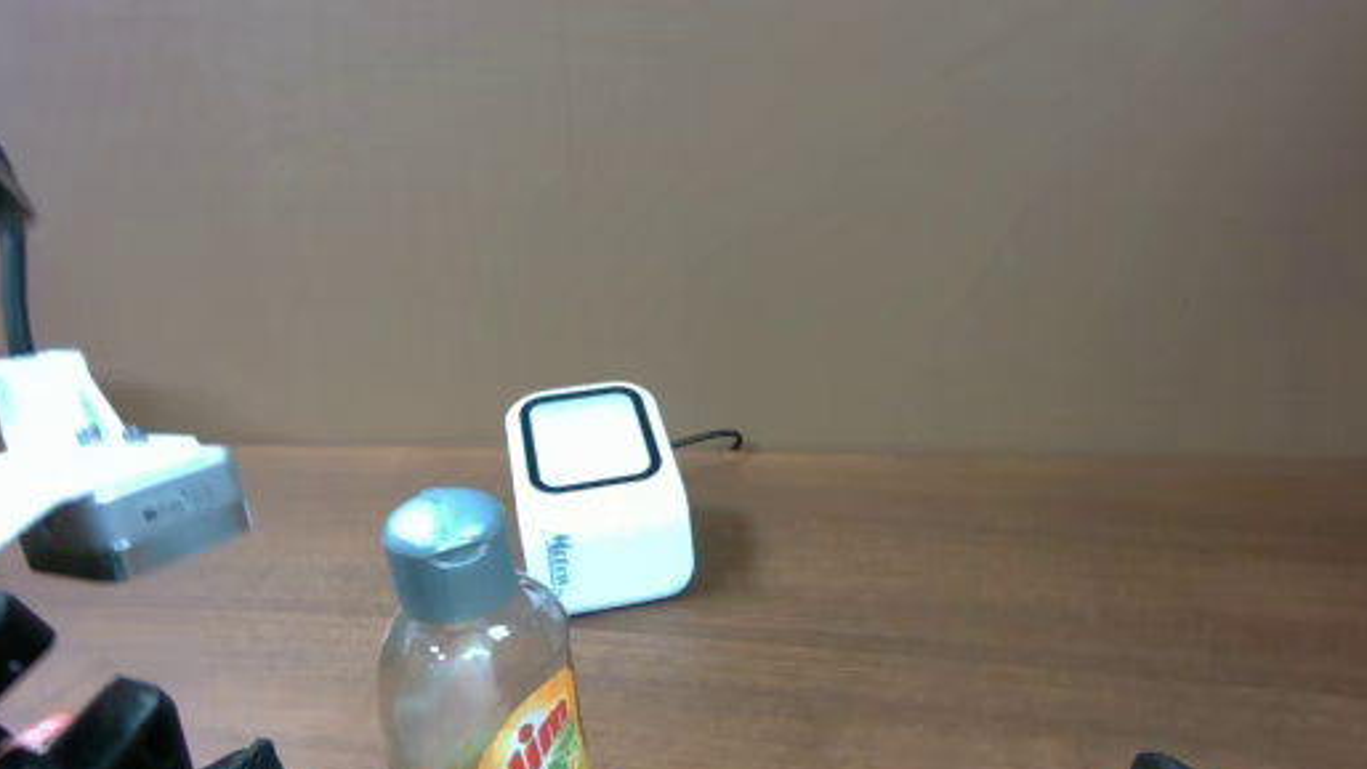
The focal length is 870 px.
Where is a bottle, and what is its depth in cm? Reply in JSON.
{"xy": [477, 666], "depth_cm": 22.9}
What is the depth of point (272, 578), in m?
0.52
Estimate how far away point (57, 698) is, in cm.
42.9
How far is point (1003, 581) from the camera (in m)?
0.47
